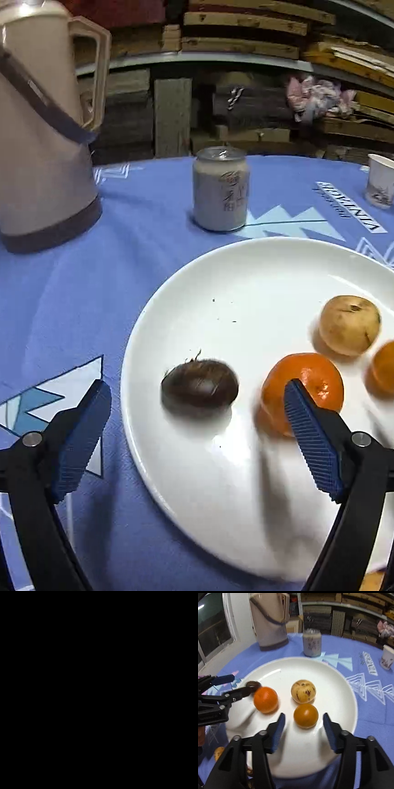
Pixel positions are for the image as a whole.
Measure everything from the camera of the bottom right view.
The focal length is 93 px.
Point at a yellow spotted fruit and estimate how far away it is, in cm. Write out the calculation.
Position in the image: (303, 691)
Edges: (291, 693), (316, 689)
Size in pixels = √((316 − 291)² + (693 − 689)²) = 25 px
Physical size ≈ 4.3 cm
Depth = focal length × physical size ÷ size in pixels = 93 × 4.3 ÷ 25 = 16.0 cm
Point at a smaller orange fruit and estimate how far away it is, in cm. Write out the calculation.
Position in the image: (306, 716)
Edges: (293, 719), (318, 713)
Size in pixels = √((318 − 293)² + (719 − 713)²) = 26 px
Physical size ≈ 3.6 cm
Depth = focal length × physical size ÷ size in pixels = 93 × 3.6 ÷ 26 = 12.9 cm
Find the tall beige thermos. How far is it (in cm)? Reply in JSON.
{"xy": [270, 620], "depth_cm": 26.5}
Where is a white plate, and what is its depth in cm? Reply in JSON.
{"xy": [335, 677], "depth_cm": 18.6}
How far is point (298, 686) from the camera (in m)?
0.155
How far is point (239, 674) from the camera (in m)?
0.279
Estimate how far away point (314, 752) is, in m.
0.116
